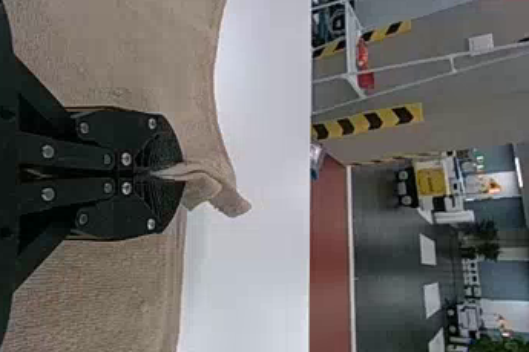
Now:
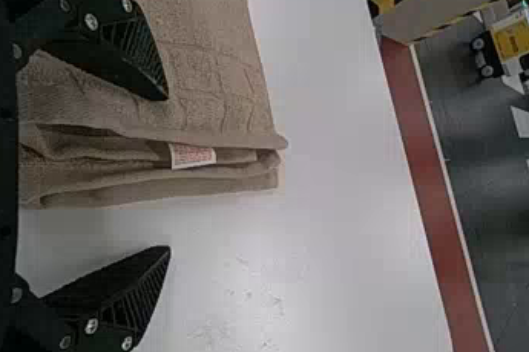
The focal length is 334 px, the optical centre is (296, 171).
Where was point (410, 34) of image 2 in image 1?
[349, 159]
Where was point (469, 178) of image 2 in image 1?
[372, 294]
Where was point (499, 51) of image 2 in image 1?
[418, 186]
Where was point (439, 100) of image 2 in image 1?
[361, 219]
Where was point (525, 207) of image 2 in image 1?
[415, 328]
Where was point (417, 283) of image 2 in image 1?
out of view
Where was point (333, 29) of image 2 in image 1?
[271, 264]
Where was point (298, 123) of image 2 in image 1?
out of view
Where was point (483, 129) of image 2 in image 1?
[393, 251]
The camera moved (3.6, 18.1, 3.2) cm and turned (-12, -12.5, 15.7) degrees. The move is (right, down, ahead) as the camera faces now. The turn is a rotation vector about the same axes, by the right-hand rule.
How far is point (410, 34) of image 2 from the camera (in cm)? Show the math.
Match in image 1: (349, 159)
Lens distortion: small
Without the rotation = (349, 159) rotated by (12, 12.5, -15.7) degrees = (414, 59)
Disparity in y = 59 - 34 = 25 px
Pixels from centre = 59 - 171 = -112 px
Depth = (focal length · move down - pixels from centre · move ahead) / disparity = (334 · 18.1 - (-112) · 3.2) / 25 = (6045.4 - (-358.4)) / 25 = 6403.8 / 25 = 256.2 cm
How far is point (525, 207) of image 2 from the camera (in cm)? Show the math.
Match in image 1: (415, 328)
Lens distortion: small
Without the rotation = (415, 328) rotated by (12, 12.5, -15.7) degrees = (526, 214)
Disparity in y = 214 - 207 = 7 px, too small to triangulate
Depth ≈ 460.9 cm
